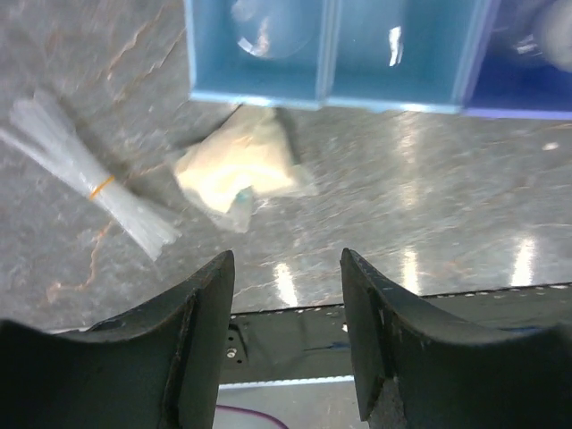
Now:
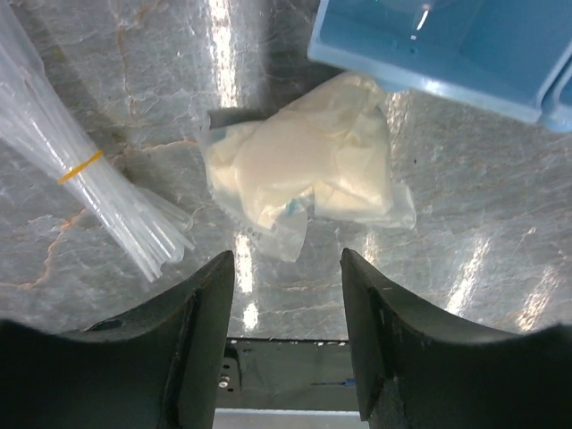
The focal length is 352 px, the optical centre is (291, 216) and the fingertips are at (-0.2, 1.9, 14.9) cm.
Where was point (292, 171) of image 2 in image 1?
[221, 167]
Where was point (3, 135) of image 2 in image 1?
[56, 175]
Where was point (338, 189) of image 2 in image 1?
[253, 174]
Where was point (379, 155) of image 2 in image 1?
[275, 147]
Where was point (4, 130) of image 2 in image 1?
[55, 171]
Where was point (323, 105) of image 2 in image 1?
[234, 123]
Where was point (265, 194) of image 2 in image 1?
[212, 185]
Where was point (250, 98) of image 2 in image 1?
[198, 128]
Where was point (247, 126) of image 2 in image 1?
[195, 145]
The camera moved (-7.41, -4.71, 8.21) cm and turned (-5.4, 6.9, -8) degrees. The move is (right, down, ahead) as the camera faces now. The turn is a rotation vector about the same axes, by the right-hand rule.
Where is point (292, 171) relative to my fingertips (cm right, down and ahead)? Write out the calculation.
Same point in image 1: (221, 167)
Lens distortion: small
Without the rotation = (221, 167) rotated by (5.4, -6.9, 8) degrees = (184, 118)
Parallax in x = 184 - 292 = -108 px
Pixels from centre = 184 - 291 = -107 px
Depth = (focal length * move right - pixels from centre * move ahead) / parallax = (352 * (-7.41) - (-107) * 8.21) / (-108) = (-2608.32 - (-878.47)) / (-108) = -1729.85 / (-108) = 16.0 cm
Right of the camera = (x - centre x) * depth / focal length = (292 - 291) * 16.0 / 352 = 0.0 cm
Down from the camera = (y - centre y) * depth / focal length = (171 - 216) * 16.0 / 352 = -2.0 cm
Offset = (right, down, depth) - fingertips = (0.0, -2.0, 16.0) - (-0.2, 1.9, 14.9) = (0.2, -3.9, 1.1) cm
Would the fingertips close on that exact spot? no
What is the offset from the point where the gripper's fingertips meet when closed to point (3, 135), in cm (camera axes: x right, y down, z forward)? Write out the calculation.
Same point in image 1: (56, 175)
Lens distortion: small
Without the rotation = (56, 175) rotated by (5.4, -6.9, 8) degrees = (-5, 96)
Parallax in y = 96 - 135 = -39 px
Pixels from centre = 96 - 216 = -120 px
Depth = (focal length * move down - pixels from centre * move ahead) / parallax = (352 * (-4.71) - (-120) * 8.21) / (-39) = (-1657.92 - (-985.2)) / (-39) = -672.72 / (-39) = 17.2 cm
Right of the camera ≈ -14.3 cm
Down from the camera ≈ -4.0 cm
Offset = (right, down, depth) - fingertips = (-14.3, -4.0, 17.2) - (-0.2, 1.9, 14.9) = (-14.1, -5.9, 2.3) cm
Would the fingertips close on that exact spot? no
